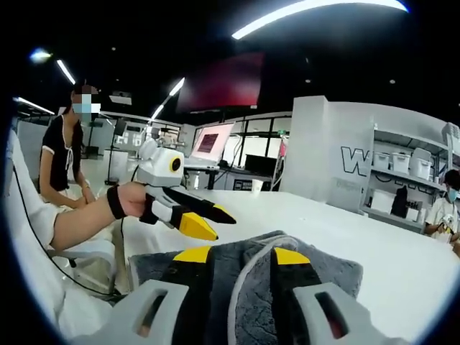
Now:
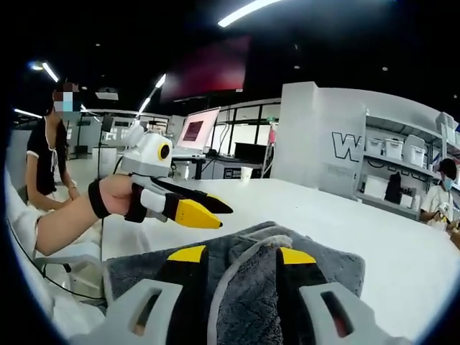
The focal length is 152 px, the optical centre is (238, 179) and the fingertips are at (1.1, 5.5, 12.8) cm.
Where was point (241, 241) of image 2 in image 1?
[255, 245]
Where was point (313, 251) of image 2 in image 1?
[317, 257]
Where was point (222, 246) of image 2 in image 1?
[236, 249]
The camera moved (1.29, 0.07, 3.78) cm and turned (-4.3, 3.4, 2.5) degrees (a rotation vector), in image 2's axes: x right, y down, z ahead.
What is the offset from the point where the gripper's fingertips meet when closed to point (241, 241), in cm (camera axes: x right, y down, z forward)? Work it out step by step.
In image 1: (255, 245)
Lens distortion: too large to triangulate
Depth: about 22.1 cm
Right of the camera: about 0.5 cm
Down from the camera: about 9.6 cm
From the fingertips = (right, down, depth) - fingertips = (0.5, 9.6, 22.1) - (1.1, 5.5, 12.8) = (-0.6, 4.1, 9.3) cm
If I closed now, would that point be between the fingertips? no
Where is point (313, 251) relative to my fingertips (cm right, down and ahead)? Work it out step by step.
In image 1: (317, 257)
Lens distortion: too large to triangulate
Depth: about 23.6 cm
Right of the camera: about 14.1 cm
Down from the camera: about 13.4 cm
From the fingertips = (right, down, depth) - fingertips = (14.1, 13.4, 23.6) - (1.1, 5.5, 12.8) = (13.0, 7.9, 10.8) cm
If I closed now, would that point be between the fingertips? no
